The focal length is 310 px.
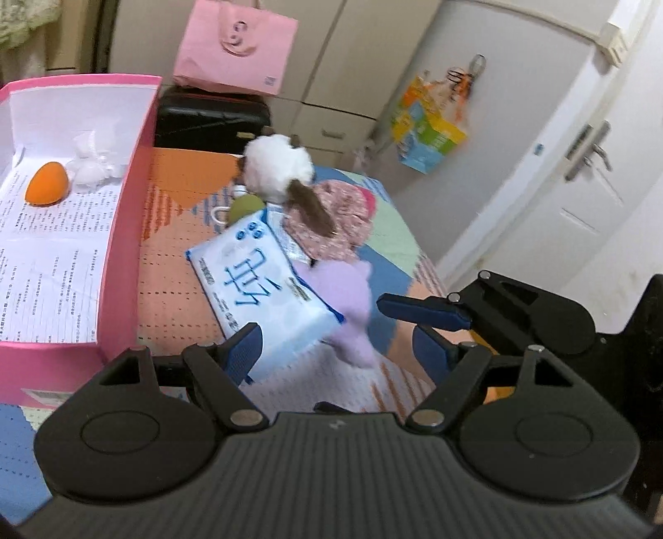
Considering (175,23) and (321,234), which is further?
(175,23)

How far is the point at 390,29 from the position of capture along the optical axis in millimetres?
878

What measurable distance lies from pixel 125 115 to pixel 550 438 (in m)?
0.39

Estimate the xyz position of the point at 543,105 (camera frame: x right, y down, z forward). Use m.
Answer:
(0.518, -0.372, 0.571)

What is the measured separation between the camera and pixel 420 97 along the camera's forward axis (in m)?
0.84

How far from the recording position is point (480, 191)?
76.5 cm

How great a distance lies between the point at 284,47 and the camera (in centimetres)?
73.7

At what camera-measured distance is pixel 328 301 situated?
249mm

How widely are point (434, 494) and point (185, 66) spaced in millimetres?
926

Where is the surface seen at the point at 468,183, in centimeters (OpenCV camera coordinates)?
(37.6, -20.6, 80.5)

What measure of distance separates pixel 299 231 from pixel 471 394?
9.40 inches

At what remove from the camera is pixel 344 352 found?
0.25 meters

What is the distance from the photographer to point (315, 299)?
0.22m

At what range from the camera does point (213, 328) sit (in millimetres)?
226

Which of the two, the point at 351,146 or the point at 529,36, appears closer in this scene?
the point at 529,36

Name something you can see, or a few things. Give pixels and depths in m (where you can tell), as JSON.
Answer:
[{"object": "patchwork bedspread", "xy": [174, 290], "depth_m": 0.231}, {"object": "white mesh puff", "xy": [93, 162]}, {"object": "orange sponge egg", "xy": [47, 183]}]

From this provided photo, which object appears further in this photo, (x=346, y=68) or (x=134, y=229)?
(x=346, y=68)

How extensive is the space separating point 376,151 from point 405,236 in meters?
0.90
